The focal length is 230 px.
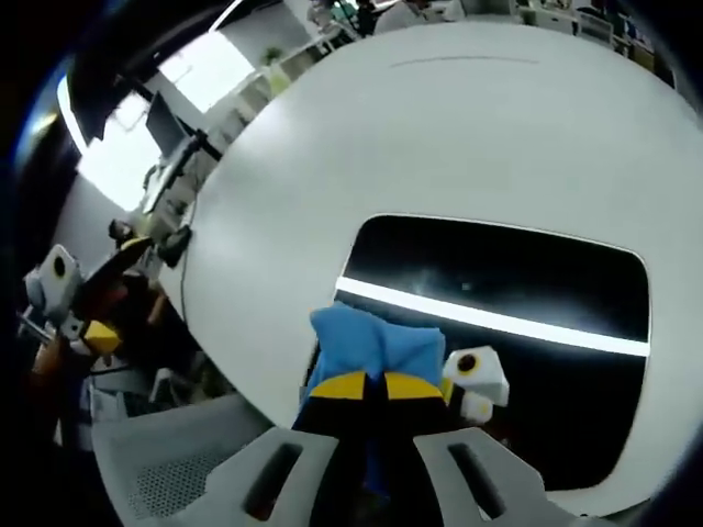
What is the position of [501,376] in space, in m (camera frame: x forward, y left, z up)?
(0.099, -0.074, -0.058)

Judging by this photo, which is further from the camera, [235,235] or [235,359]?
[235,235]

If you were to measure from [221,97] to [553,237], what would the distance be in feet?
17.73

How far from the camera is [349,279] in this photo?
166 millimetres

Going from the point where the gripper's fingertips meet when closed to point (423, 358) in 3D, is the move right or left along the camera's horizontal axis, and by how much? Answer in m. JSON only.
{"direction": "right", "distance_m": 0.019}

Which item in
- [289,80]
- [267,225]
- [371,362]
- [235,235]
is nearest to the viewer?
[371,362]

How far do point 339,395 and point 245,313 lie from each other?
165 millimetres

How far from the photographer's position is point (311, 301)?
0.18 meters

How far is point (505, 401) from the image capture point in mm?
92

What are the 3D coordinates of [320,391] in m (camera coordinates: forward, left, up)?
(0.086, 0.018, -0.052)

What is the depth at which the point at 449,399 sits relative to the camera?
10.1 centimetres

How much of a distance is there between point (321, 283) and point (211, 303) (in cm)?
17.4

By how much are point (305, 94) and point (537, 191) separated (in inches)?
22.10

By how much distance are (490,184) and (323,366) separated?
17.3cm

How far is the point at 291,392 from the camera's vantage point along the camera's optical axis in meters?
0.15

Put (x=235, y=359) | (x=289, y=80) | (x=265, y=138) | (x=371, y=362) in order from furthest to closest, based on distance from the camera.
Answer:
(x=289, y=80) → (x=265, y=138) → (x=235, y=359) → (x=371, y=362)

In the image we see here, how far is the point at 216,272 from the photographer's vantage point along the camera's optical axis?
10.41 inches

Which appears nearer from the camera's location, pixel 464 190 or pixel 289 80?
pixel 464 190

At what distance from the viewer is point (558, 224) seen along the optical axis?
11.7 cm

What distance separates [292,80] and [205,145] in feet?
10.87

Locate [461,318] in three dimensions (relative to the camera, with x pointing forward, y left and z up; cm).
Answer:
(12.3, -5.6, -2.9)

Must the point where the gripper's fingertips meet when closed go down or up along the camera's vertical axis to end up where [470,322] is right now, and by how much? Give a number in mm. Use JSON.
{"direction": "up", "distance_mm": 25}

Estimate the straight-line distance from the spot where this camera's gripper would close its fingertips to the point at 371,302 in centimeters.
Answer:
4.1

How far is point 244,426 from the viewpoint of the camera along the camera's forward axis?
0.498ft

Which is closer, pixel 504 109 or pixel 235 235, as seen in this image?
pixel 504 109

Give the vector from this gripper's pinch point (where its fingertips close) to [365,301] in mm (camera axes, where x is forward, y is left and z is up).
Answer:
(26, 10, 33)

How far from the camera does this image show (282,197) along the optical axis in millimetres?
260
